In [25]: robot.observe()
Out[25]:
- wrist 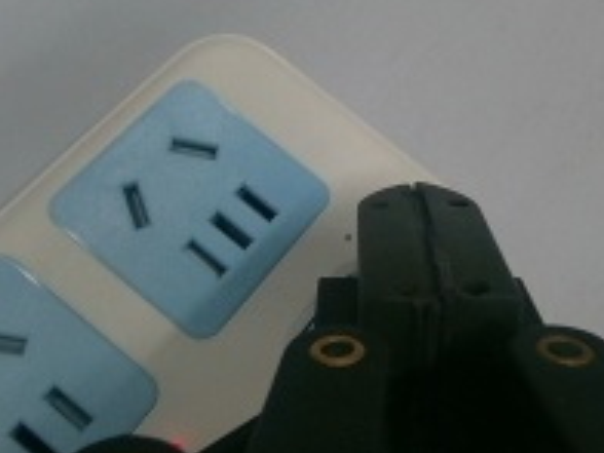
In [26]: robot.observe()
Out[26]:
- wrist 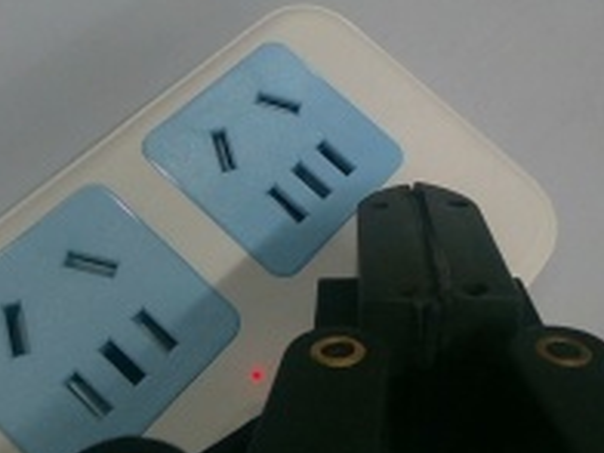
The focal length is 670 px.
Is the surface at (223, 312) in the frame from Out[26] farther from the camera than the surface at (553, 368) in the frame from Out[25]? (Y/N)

Y

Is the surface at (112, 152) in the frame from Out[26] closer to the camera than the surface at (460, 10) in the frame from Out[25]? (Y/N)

Y

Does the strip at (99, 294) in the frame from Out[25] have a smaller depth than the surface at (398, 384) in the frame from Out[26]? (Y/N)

N

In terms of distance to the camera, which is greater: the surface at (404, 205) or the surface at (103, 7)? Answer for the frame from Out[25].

the surface at (103, 7)

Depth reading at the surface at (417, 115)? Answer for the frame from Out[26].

12.4 centimetres

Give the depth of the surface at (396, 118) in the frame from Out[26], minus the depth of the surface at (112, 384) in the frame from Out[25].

2.2 centimetres

